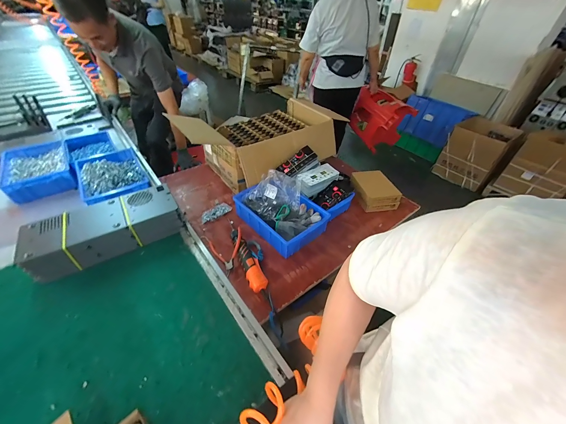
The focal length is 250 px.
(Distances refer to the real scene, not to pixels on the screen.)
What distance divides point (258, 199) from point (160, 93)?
0.965m

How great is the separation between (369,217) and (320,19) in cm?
137.0

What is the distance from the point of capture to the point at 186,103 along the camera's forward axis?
2.031 m

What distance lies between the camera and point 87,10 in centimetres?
97.4

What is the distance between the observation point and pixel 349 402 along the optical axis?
1.321 ft

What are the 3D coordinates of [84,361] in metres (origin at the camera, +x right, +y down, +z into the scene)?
(-0.421, 0.318, 0.522)

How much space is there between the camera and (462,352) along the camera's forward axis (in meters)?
0.175

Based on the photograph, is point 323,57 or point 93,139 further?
point 323,57

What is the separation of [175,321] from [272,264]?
0.293 meters

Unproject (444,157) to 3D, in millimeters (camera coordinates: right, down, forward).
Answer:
(1507, -509, 2299)

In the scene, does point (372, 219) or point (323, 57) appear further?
point (323, 57)

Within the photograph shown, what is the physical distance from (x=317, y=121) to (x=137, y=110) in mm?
1133

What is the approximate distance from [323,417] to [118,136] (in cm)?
142.5

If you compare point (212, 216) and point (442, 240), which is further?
point (212, 216)

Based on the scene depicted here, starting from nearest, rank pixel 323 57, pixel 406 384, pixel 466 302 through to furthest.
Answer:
pixel 466 302 < pixel 406 384 < pixel 323 57

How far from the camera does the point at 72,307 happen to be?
0.596 metres

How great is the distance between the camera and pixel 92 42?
3.481 ft

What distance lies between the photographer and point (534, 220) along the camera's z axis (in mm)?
154

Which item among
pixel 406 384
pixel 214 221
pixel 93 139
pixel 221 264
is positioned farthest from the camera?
pixel 93 139

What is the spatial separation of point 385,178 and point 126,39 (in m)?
1.346

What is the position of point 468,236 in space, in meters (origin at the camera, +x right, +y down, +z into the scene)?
(0.128, 0.017, 0.170)

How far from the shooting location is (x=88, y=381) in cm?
49.6

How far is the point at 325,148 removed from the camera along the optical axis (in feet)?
3.601
